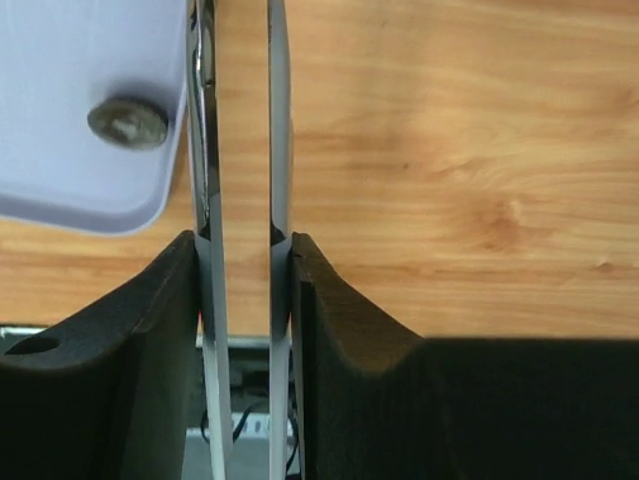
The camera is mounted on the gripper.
Question: real length of the round dark chocolate at (125, 119), in cm? Roughly is fine. Just the number.
Answer: 4

Question: Does the round dark chocolate at (125, 119) fit in 0.9 cm of space side to side?
Answer: no

Question: Can you estimate how far the tray at (55, 14) is from the round dark chocolate at (125, 119), in cm? Roughly is fine. Just the number.
Answer: 5

